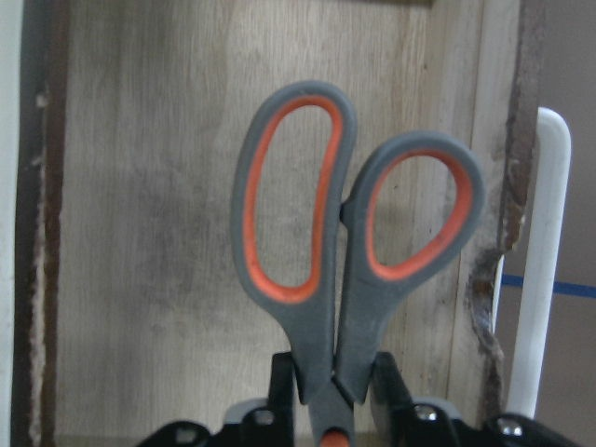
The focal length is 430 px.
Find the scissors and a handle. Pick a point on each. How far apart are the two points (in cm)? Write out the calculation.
Scissors: pixel (331, 376), depth ≈ 14.6 cm
Handle: pixel (303, 307), depth ≈ 14.1 cm
Difference across the image ≈ 2.6 cm
Depth difference = 14.6 − 14.1 = 0.5 cm
Total distance = √(difference across the image² + depth difference²) = √(2.6² + 0.5²) = 2.6 cm
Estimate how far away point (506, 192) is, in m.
0.18
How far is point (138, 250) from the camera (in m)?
0.22
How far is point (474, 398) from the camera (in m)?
0.18
